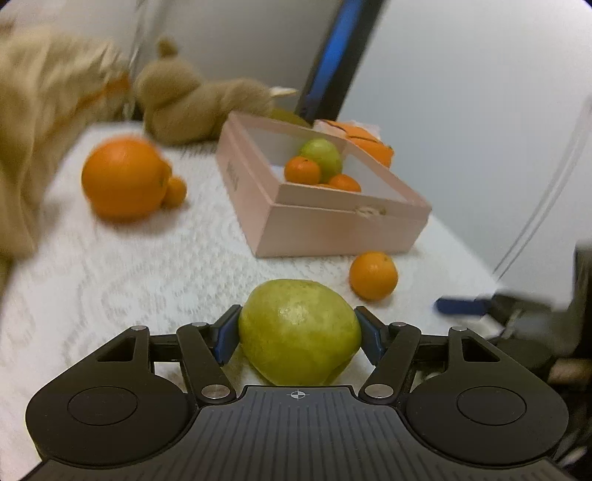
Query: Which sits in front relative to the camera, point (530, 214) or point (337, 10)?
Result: point (530, 214)
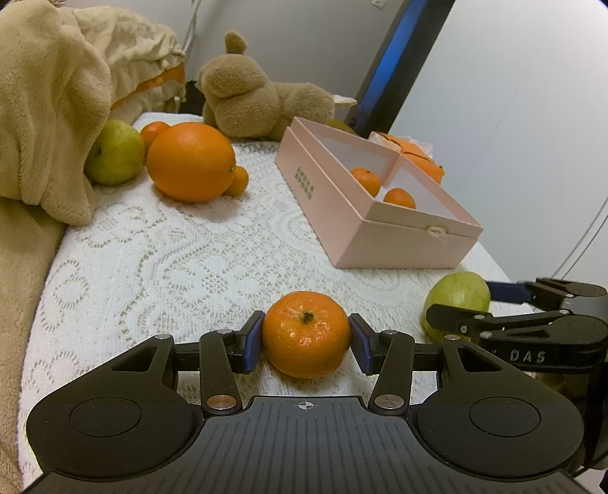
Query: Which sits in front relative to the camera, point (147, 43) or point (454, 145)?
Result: point (147, 43)
